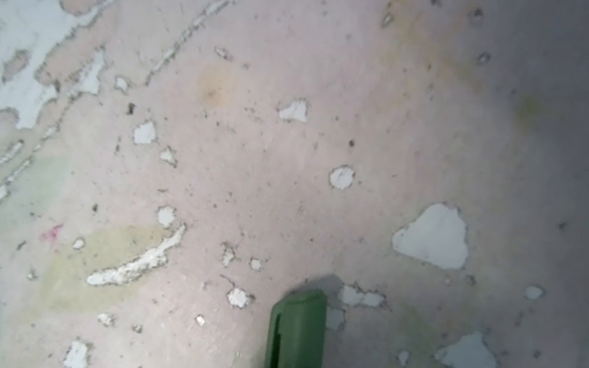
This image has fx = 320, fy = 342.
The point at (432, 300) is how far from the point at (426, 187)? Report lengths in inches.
1.2
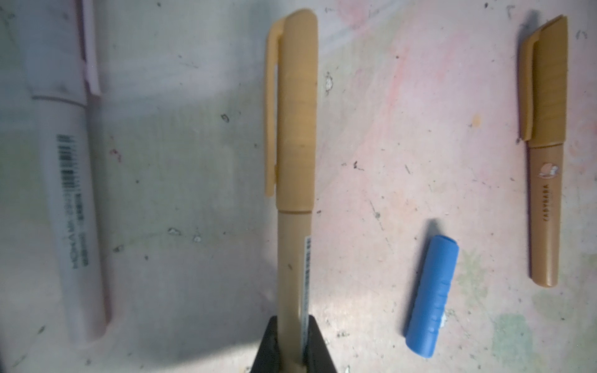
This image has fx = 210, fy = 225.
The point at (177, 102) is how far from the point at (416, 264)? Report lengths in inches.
5.4
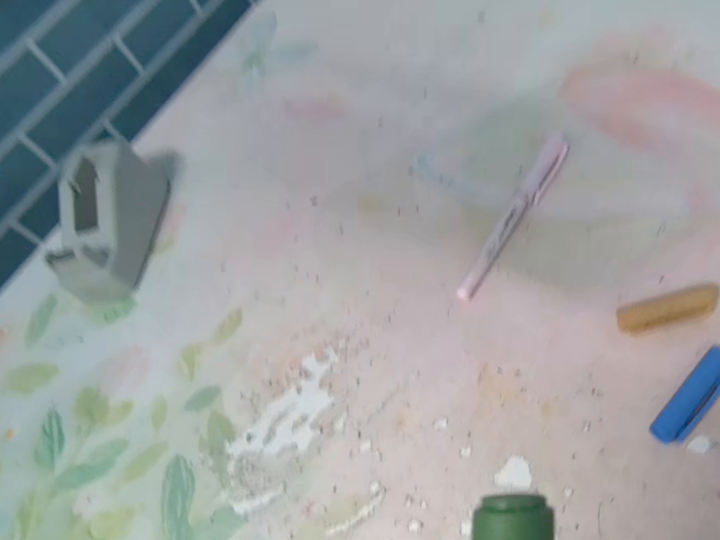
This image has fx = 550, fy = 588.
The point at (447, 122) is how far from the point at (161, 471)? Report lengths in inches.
12.5
